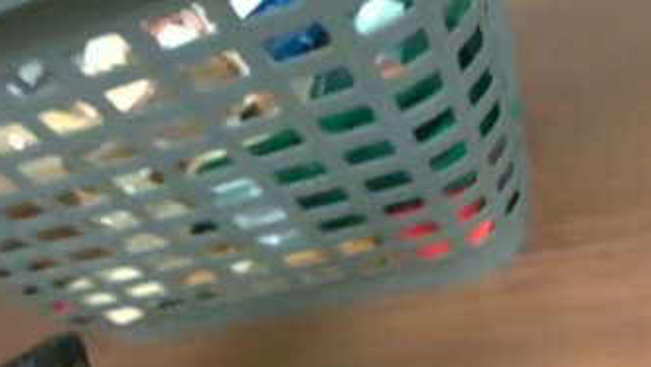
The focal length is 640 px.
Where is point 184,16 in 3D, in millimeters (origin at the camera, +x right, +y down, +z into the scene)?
(-51, -61, 239)

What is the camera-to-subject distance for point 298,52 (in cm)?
25.2

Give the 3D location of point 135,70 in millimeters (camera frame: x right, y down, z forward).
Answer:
(-71, -43, 251)

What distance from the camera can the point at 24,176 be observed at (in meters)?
0.325

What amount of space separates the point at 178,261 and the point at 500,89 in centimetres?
20.8

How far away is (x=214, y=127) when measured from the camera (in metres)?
0.276

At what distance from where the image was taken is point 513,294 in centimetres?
37.1

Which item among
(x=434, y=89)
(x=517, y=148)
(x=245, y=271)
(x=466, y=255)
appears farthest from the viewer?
(x=245, y=271)

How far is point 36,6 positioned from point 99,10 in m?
0.019

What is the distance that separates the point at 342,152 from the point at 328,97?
0.034 meters

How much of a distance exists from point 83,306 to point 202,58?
10.09 inches

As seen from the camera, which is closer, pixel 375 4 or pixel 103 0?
pixel 103 0

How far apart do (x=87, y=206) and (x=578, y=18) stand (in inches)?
15.36

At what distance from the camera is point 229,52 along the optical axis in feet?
0.809

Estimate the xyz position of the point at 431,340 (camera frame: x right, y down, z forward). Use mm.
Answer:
(63, 92, 380)

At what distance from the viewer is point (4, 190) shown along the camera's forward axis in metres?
0.339

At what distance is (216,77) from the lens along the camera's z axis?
0.265 meters

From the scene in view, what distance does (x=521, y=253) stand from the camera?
386 mm

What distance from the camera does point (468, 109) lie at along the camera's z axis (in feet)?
0.928

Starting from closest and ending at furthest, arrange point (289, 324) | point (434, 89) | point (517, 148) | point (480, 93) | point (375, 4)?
point (375, 4)
point (434, 89)
point (480, 93)
point (517, 148)
point (289, 324)

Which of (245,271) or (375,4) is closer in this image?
(375,4)

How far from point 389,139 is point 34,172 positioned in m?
0.175

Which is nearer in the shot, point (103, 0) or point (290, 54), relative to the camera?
point (103, 0)
